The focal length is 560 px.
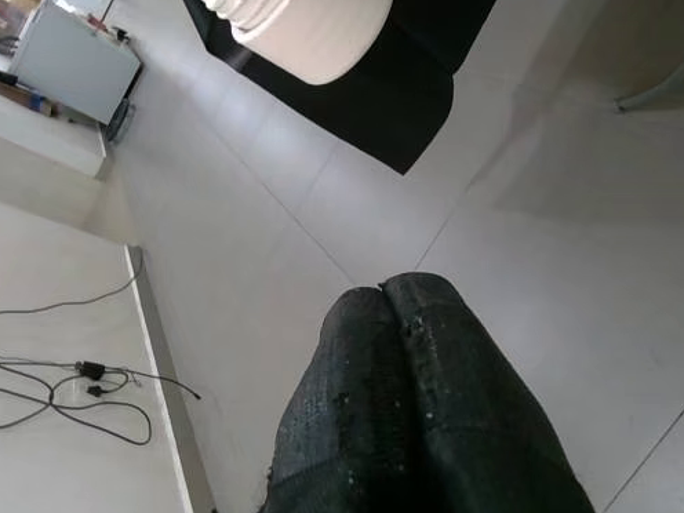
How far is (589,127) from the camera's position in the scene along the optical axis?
0.90 m

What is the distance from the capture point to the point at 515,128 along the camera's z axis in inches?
40.52

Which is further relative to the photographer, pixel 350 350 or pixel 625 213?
pixel 625 213

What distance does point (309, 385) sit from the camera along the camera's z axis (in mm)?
70

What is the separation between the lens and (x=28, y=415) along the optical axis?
1326 millimetres

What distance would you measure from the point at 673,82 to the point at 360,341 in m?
0.91

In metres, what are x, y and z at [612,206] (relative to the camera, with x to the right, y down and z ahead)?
(0.412, -0.076, 0.844)

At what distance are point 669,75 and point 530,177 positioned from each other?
0.26 m

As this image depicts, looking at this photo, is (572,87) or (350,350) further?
(572,87)

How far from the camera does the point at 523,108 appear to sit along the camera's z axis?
3.382ft

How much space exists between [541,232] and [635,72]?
291mm

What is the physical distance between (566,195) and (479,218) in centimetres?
17.0

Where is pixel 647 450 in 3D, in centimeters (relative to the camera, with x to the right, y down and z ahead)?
(39.2, 24.9, 71.9)

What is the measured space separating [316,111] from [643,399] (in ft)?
1.92

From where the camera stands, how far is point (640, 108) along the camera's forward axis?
0.85 meters

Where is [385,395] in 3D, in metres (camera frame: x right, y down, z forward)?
(0.005, 0.016, 0.065)

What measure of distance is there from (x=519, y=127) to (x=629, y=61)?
209mm

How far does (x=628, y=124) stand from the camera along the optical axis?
859 millimetres

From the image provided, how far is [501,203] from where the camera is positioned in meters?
1.00

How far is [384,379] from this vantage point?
0.07 meters
